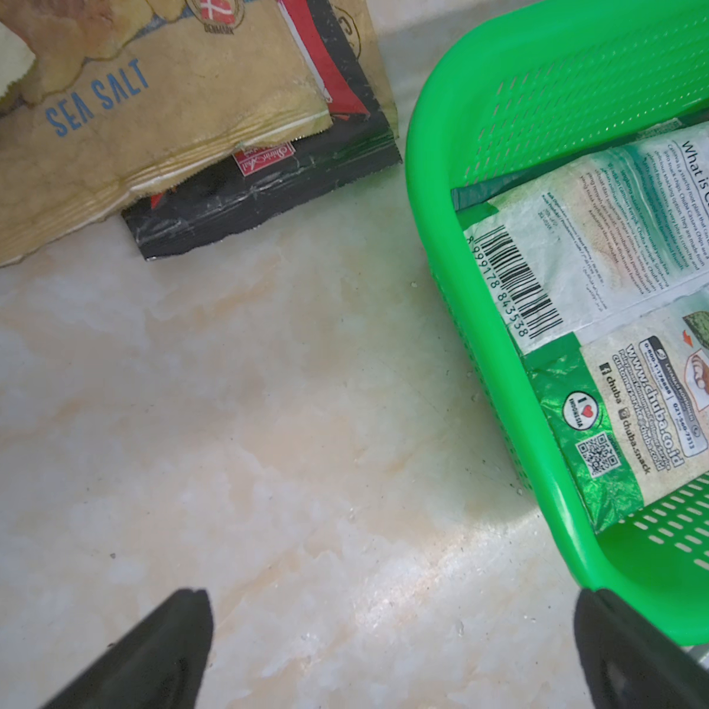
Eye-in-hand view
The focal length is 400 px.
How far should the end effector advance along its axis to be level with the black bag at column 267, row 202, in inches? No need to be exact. Roughly 7in ahead of the tips.
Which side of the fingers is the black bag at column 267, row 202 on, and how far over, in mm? Best guess: 63mm to the left.
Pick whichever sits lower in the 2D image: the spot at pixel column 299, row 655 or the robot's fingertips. The spot at pixel column 299, row 655 is lower in the 2D image.
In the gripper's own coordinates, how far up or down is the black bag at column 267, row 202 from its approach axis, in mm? The gripper should go 68mm up.
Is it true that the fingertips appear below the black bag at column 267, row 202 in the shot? Yes.
